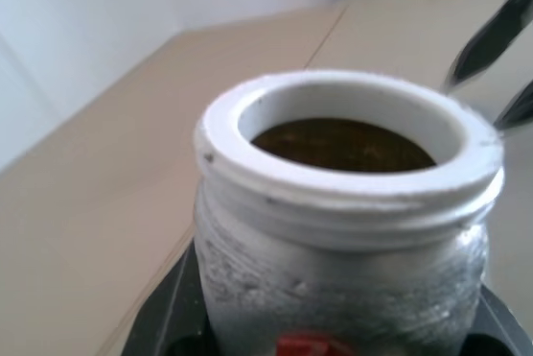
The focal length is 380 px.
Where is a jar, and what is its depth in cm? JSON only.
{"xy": [370, 261], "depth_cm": 5.1}
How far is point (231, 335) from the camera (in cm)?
6.0
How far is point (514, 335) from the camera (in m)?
0.061
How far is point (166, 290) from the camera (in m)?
0.068
